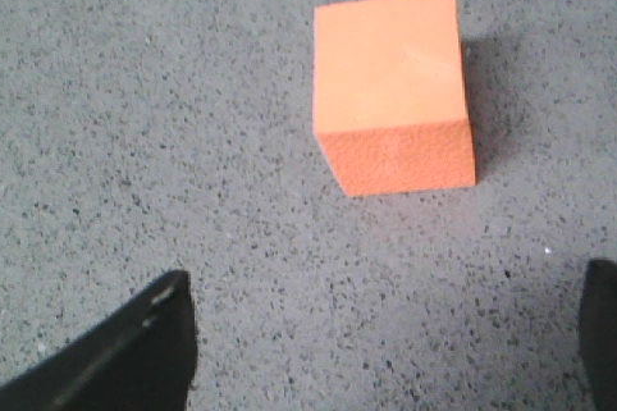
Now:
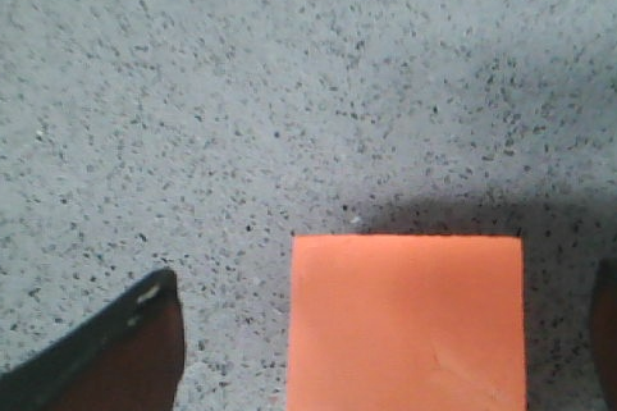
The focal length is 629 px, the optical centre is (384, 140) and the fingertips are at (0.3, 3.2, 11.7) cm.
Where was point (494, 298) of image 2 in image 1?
[439, 20]
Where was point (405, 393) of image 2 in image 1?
[386, 72]
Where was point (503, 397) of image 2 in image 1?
[446, 65]
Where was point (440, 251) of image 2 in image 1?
[405, 1]
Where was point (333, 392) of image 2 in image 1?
[342, 77]
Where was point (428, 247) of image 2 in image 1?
[397, 1]
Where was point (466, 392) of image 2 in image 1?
[423, 66]
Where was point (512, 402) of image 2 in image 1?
[452, 67]
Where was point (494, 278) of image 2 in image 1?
[439, 10]
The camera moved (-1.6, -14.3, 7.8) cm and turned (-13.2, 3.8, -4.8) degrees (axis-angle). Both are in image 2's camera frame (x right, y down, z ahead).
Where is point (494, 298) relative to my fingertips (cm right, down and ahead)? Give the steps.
In image 1: (439, 20)
Lens distortion: small
With the camera's turn undone = (439, 20) rotated by (13.2, -3.8, 4.8) degrees = (416, -135)
Disparity in y = -135 - 298 = -433 px
Pixels from centre = -135 - 140 = -275 px
Depth = (focal length · move down - pixels from centre · move ahead) / disparity = (629 · (-14.3) - (-275) · 7.8) / (-433) = (-8994.7 - (-2145)) / (-433) = -6849.7 / (-433) = 15.8 cm
Right of the camera = (x - centre x) · depth / focal length = (494 - 384) · 15.8 / 629 = 2.8 cm
Down from the camera = (y - centre y) · depth / focal length = (298 - 140) · 15.8 / 629 = 4.0 cm
Offset = (right, down, depth) - fingertips = (2.8, 4.0, 15.8) - (0.3, 3.2, 11.7) = (2.5, 0.8, 4.1) cm
Between the fingers? no
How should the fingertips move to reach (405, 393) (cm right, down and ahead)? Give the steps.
In image 1: (386, 72)
Lens distortion: small
With the camera's turn undone = (386, 72) rotated by (13.2, -3.8, 4.8) degrees = (355, -83)
Disparity in y = -83 - 393 = -476 px
Pixels from centre = -83 - 140 = -223 px
Depth = (focal length · move down - pixels from centre · move ahead) / disparity = (629 · (-14.3) - (-223) · 7.8) / (-476) = (-8994.7 - (-1739.4)) / (-476) = -7255.3 / (-476) = 15.2 cm
Right of the camera = (x - centre x) · depth / focal length = (405 - 384) · 15.2 / 629 = 0.5 cm
Down from the camera = (y - centre y) · depth / focal length = (393 - 140) · 15.2 / 629 = 6.1 cm
Offset = (right, down, depth) - fingertips = (0.5, 6.1, 15.2) - (0.3, 3.2, 11.7) = (0.2, 2.9, 3.5) cm
Between the fingers? no
